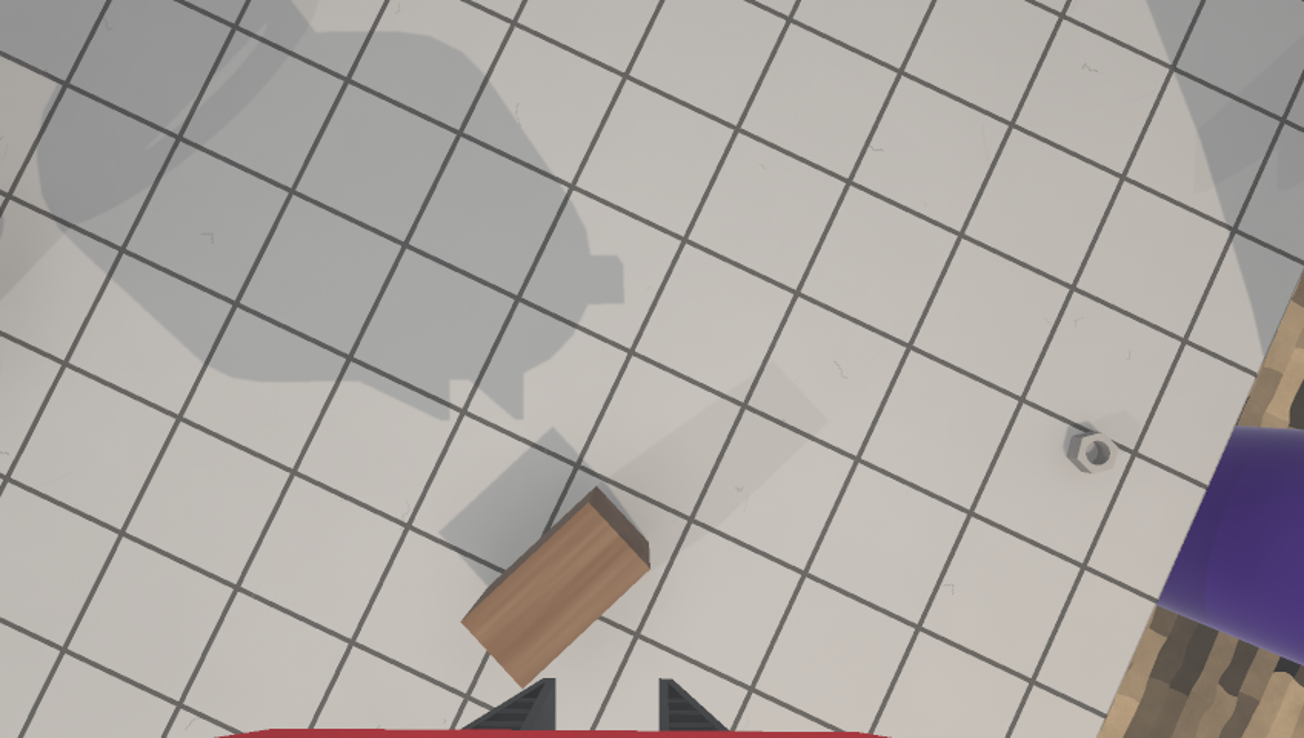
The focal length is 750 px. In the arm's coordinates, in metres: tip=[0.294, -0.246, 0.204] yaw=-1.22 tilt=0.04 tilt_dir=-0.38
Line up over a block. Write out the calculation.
Block: at (558, 588)
Spot straight below the gripper: (622, 572)
Error right in the image ≈ -0.018 m
Error up in the image ≈ 0.004 m
Image right, in the arm's axes = (cos(yaw), sin(yaw)) = (cos(-1.22), sin(-1.22)) = (0.344, -0.939)
Image up, in the arm's axes = (-sin(yaw), cos(yaw)) = (0.939, 0.344)
Move = error right · image right + error up · image up = -0.018 · (0.344, -0.939) + 0.004 · (0.939, 0.344) = (-0.002, 0.018) m
Target = tip + move = (0.294, -0.246) + (-0.002, 0.018) = (0.292, -0.228) m
Length of the move = √((-0.002)² + 0.018²) = 0.018 m
Already lined up (within 0.02 m)? 0.018 < 0.02, so yes
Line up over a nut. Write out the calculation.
Nut: at (1103, 455)
Spot straight below the gripper: (622, 572)
Error right in the image ≈ 0.167 m
Error up in the image ≈ 0.039 m
Image right, in the arm's axes = (cos(yaw), sin(yaw)) = (cos(-1.22), sin(-1.22)) = (0.344, -0.939)
Image up, in the arm's axes = (-sin(yaw), cos(yaw)) = (0.939, 0.344)
Move = error right · image right + error up · image up = 0.167 · (0.344, -0.939) + 0.039 · (0.939, 0.344) = (0.094, -0.143) m
Target = tip + move = (0.294, -0.246) + (0.094, -0.143) = (0.388, -0.389) m
Length of the move = √(0.094² + (-0.143)²) = 0.171 m
Already lined up (within 0.02 m)? 0.171 ≥ 0.02, so no
